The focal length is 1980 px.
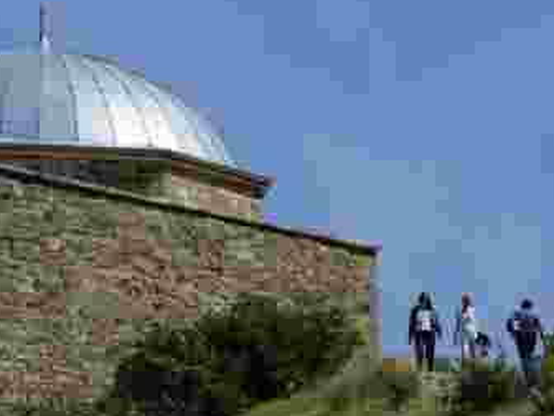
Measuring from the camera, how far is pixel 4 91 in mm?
30880

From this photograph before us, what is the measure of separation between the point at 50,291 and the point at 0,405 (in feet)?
5.81

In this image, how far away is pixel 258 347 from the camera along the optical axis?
88.3 feet

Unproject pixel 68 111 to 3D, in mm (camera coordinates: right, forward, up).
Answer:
(-3220, 30529, 1496)

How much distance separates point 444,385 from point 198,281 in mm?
4454

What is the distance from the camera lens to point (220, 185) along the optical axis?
31.4 meters

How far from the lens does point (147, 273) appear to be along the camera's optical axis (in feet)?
88.0

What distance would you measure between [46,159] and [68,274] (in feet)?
14.5

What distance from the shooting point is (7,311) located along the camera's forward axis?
979 inches

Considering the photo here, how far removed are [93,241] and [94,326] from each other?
1.12 metres

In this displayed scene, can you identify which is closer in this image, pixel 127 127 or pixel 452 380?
pixel 452 380

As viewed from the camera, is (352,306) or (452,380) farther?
(352,306)

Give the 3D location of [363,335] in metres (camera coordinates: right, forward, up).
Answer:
(1.28, 29.71, -1.91)

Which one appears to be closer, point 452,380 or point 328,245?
point 452,380

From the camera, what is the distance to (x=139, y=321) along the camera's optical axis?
87.2 feet

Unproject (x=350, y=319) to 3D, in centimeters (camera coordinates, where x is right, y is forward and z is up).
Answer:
(108, 2954, -165)

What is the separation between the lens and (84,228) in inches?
1026

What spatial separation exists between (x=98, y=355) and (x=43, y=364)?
93cm

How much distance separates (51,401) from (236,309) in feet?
11.1

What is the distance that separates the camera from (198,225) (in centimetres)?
2788

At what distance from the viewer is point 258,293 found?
1121 inches
